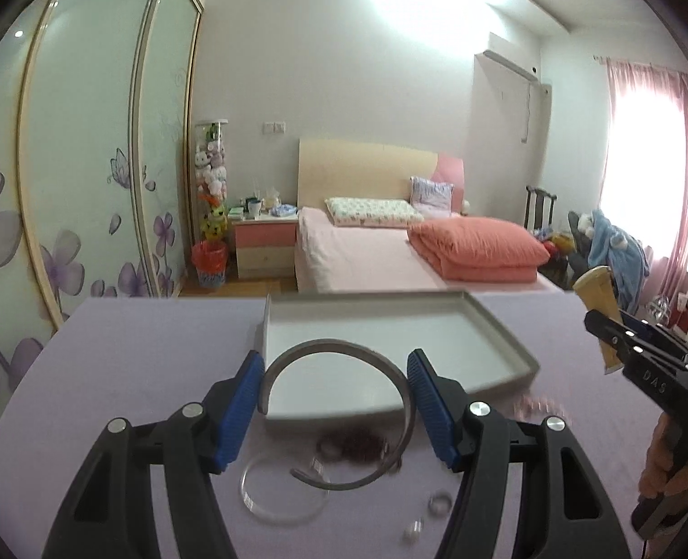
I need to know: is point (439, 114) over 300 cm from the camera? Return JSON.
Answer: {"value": false}
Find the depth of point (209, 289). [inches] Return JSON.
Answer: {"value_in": 72.1}
